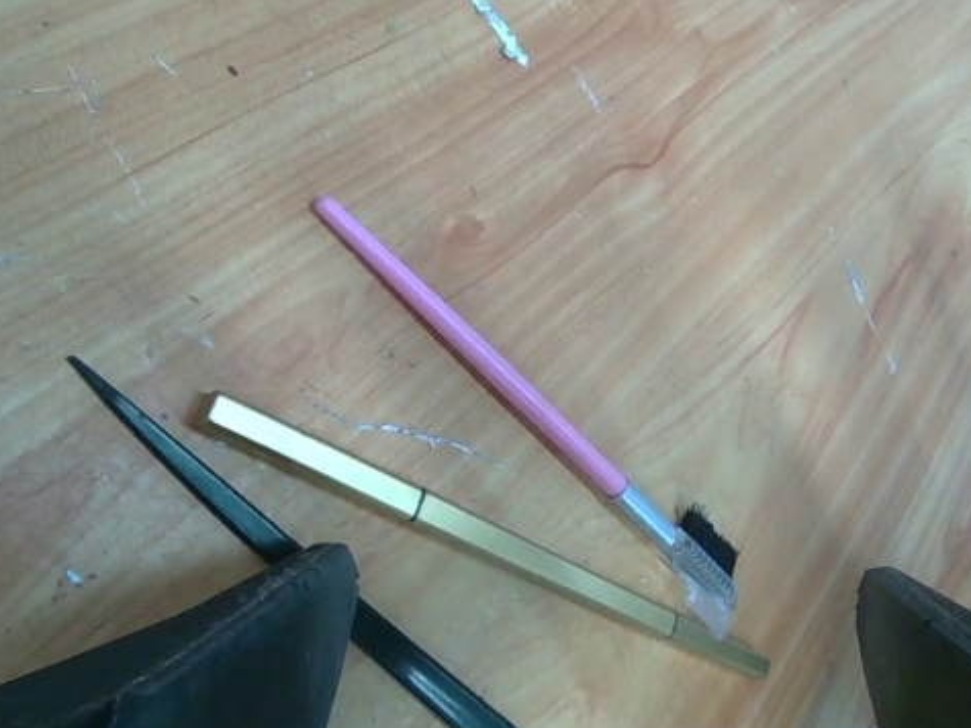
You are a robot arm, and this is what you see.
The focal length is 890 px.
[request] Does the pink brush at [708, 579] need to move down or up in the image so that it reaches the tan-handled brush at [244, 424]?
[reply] up
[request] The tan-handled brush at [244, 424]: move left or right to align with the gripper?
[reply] right
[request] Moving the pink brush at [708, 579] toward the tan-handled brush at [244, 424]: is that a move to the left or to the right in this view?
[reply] left
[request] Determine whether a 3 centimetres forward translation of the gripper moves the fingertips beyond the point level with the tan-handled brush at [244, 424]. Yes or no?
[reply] yes
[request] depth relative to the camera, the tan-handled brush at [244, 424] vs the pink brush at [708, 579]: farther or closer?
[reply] closer
